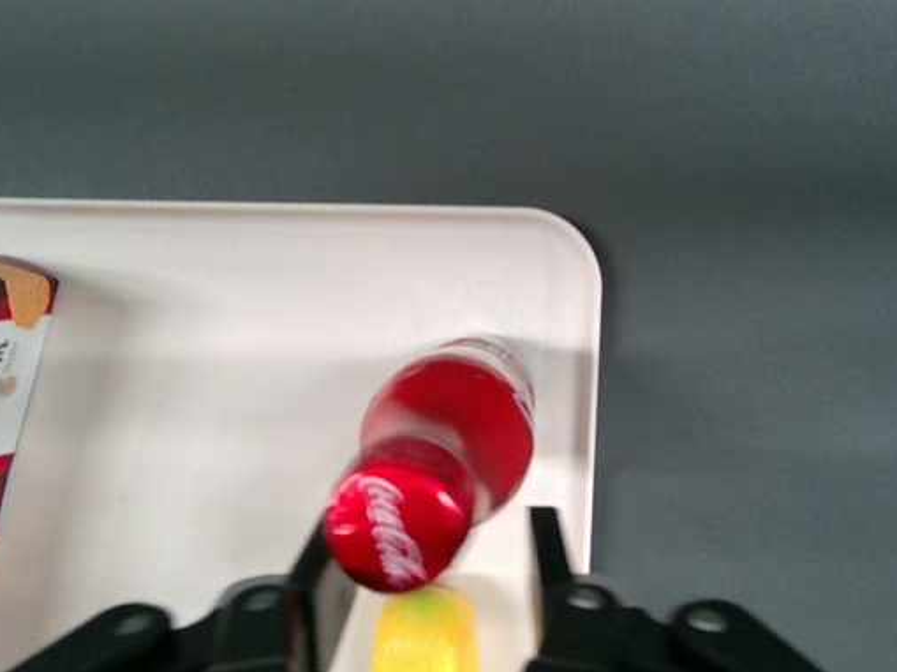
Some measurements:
**Question:** I need to know whether the bottle is less than 1.2 centimetres from the hand's fingertips. Return a boolean.
**Answer:** false

